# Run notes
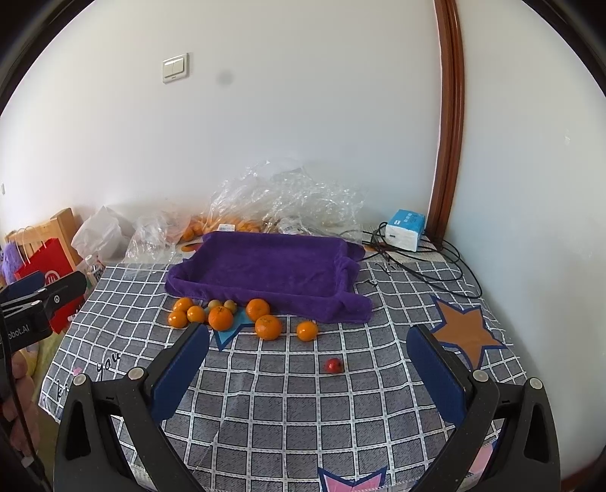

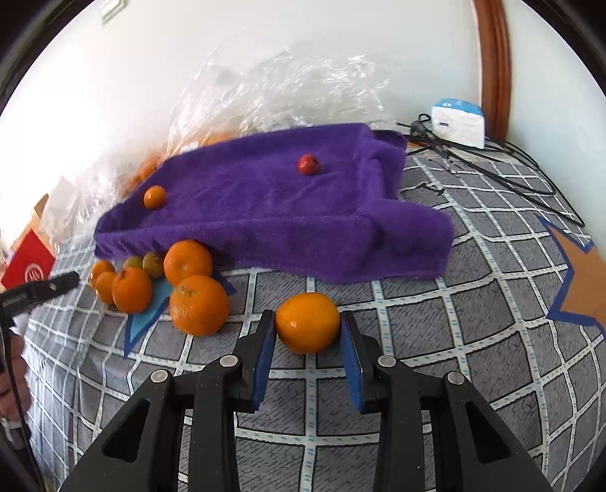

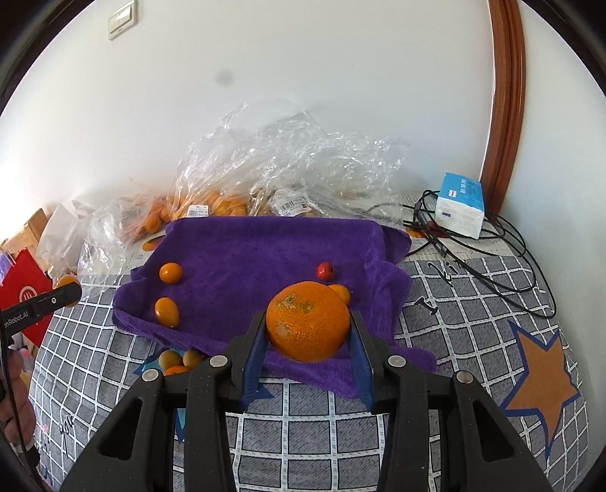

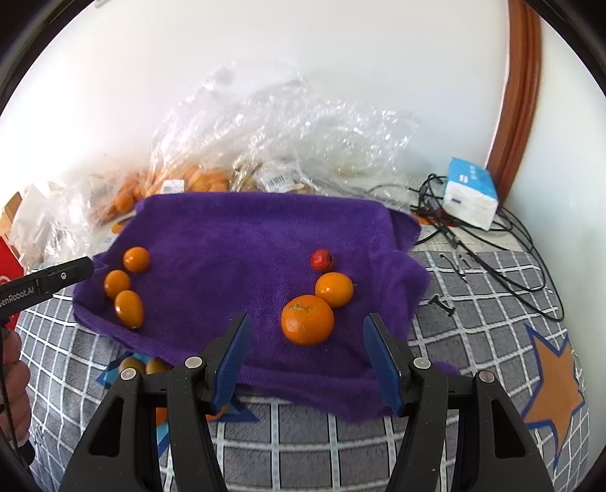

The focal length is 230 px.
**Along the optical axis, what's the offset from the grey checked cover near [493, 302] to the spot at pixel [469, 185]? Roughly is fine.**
Close to 70 millimeters.

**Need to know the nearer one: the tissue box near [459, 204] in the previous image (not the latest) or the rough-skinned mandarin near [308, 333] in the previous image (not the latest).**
The rough-skinned mandarin.

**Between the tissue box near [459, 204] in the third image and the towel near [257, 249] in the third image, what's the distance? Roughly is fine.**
Roughly 329 millimeters.

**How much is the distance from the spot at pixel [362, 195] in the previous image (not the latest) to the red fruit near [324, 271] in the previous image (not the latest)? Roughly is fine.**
Roughly 191 millimeters in a straight line.

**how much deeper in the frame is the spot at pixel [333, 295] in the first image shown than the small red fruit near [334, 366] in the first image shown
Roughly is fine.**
That's about 130 millimeters.

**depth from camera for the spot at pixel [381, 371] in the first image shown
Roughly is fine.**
290 millimeters or so.

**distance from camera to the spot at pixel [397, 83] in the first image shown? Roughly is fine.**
The depth is 485 millimeters.

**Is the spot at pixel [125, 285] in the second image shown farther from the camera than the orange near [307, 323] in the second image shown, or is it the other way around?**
That's the spot at pixel [125, 285] in the second image shown.

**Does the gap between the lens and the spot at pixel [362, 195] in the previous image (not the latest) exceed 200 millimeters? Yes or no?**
yes

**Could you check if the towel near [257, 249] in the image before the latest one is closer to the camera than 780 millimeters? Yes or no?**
yes

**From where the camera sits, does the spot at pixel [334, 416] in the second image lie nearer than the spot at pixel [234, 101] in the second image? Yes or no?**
yes

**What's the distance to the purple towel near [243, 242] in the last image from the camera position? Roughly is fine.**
261 millimeters.

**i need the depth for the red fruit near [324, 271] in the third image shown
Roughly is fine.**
About 274 millimeters.

